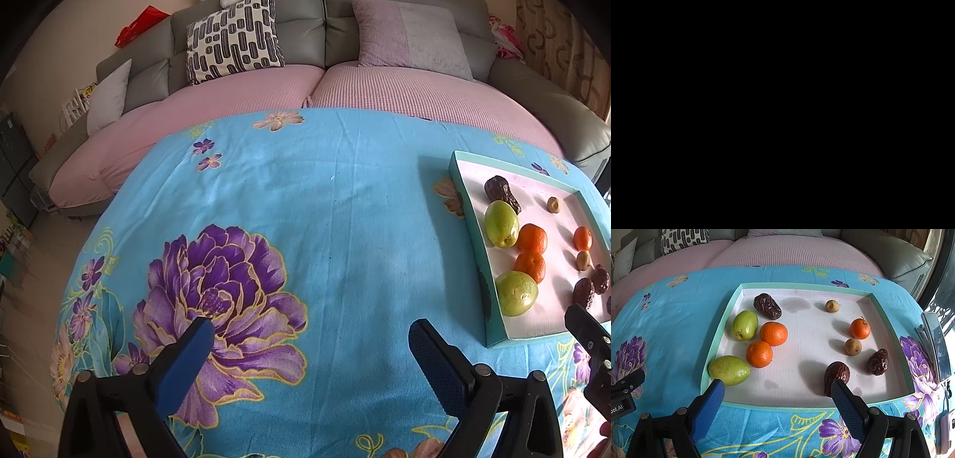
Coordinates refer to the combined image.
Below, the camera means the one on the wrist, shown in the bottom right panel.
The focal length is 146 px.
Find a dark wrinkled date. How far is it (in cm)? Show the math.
Location: (767, 306)
Edge pixels: (757, 295), (777, 319)
Size in the image = sqrt((777 - 757)^2 + (319 - 295)^2) = 31 px
True size ≈ 5.4 cm
Distance = focal length * true size / size in the image = 146 * 5.4 / 31 = 25.4 cm
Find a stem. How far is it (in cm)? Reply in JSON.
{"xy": [864, 323], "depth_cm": 20.6}
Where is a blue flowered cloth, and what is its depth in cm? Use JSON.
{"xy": [666, 320], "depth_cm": 26.9}
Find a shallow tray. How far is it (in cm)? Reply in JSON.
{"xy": [720, 330], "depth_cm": 21.3}
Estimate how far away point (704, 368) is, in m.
0.17
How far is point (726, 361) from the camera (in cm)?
16.6
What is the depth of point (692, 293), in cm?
32.2
